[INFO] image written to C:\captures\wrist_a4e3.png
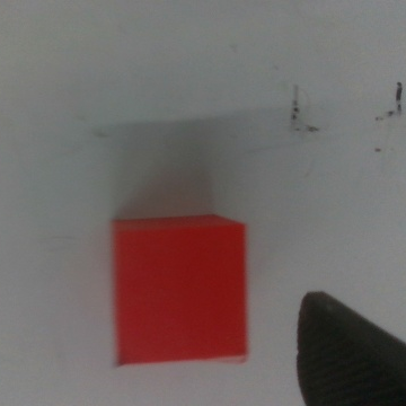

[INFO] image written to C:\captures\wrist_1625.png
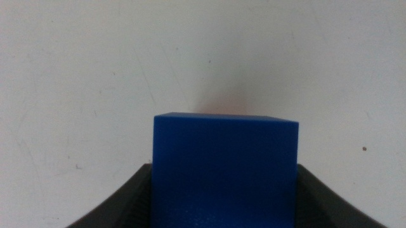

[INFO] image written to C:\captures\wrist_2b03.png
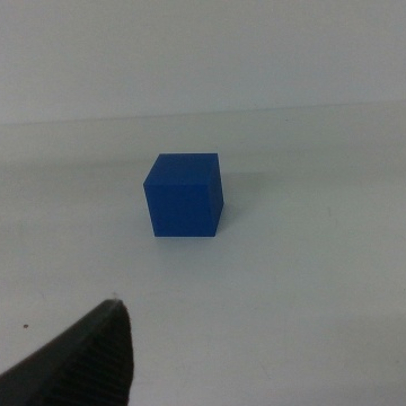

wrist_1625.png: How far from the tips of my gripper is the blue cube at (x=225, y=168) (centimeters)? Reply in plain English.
Straight-line range from the fingertips to the blue cube at (x=225, y=168): 2 centimetres.
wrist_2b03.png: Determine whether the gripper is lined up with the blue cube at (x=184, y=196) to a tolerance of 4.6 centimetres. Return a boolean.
false
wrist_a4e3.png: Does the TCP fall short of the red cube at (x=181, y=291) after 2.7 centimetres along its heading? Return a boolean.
true
